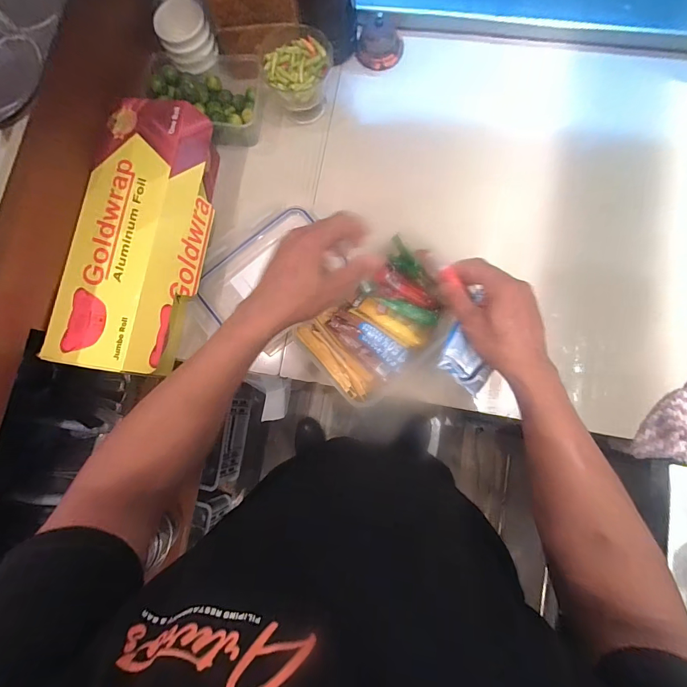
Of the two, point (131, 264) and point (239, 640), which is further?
point (131, 264)

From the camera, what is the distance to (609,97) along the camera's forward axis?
59.0 cm

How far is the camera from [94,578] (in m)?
0.291

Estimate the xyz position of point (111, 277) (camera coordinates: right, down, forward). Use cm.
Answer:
(-27.9, -8.0, 44.2)

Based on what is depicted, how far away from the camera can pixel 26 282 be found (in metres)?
0.411

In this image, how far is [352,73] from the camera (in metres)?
0.592

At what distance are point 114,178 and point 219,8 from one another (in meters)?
0.264

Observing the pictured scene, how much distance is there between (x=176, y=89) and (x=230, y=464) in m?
0.930

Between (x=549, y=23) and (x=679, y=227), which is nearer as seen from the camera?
(x=679, y=227)

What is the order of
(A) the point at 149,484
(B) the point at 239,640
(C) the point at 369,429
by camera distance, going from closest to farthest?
(B) the point at 239,640, (A) the point at 149,484, (C) the point at 369,429

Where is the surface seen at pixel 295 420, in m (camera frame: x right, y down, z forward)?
(-0.166, 0.266, 1.267)

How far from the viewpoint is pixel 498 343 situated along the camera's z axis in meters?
0.333

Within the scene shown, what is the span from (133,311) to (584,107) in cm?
75.1

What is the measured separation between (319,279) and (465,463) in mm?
1068

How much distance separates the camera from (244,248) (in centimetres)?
54.9

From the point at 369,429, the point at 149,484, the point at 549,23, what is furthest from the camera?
the point at 369,429

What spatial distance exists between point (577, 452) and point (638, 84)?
62.5 cm

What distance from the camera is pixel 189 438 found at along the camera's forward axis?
32.0 cm

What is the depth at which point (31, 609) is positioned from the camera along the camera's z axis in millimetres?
251

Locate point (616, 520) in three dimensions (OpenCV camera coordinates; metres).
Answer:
(0.215, 0.140, 0.289)

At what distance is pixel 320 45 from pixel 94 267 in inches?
16.88

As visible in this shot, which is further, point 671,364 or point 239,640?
point 671,364

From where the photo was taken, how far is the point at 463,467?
1203 millimetres
